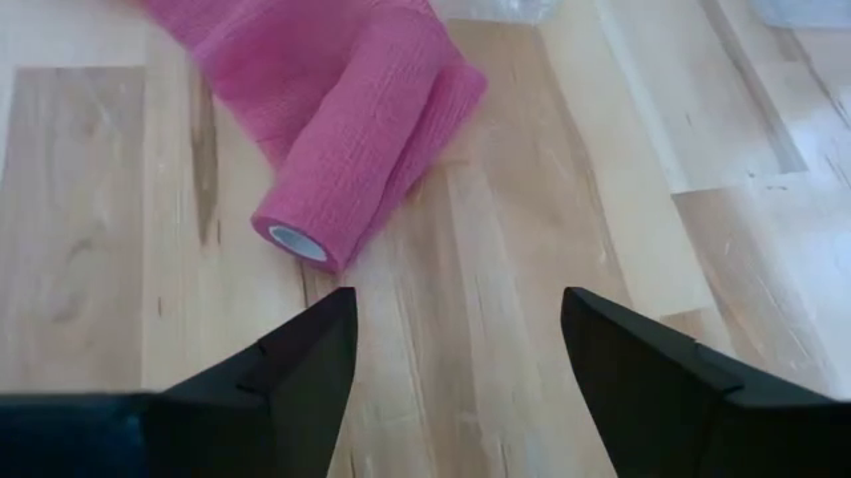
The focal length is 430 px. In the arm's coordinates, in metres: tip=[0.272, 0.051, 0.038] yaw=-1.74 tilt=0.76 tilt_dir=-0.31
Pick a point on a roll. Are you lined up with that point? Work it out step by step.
Roll: at (343, 159)
Spot straight below the gripper: (436, 337)
Gap right in the image ≈ -0.034 m
Gap up in the image ≈ 0.047 m
Image right, in the arm's axes = (cos(yaw), sin(yaw)) = (cos(-1.74), sin(-1.74)) = (-0.168, -0.986)
Image up, in the arm's axes = (-sin(yaw), cos(yaw)) = (0.986, -0.168)
Move = gap right * image right + gap up * image up = -0.034 * (-0.168, -0.986) + 0.047 * (0.986, -0.168) = (0.052, 0.026) m
Target = tip + move = (0.272, 0.051) + (0.052, 0.026) = (0.324, 0.077) m
Distance to move = sqrt(0.052^2 + 0.026^2) = 0.058 m
Lined up (within 0.02 m)? 0.058 >= 0.02, so no
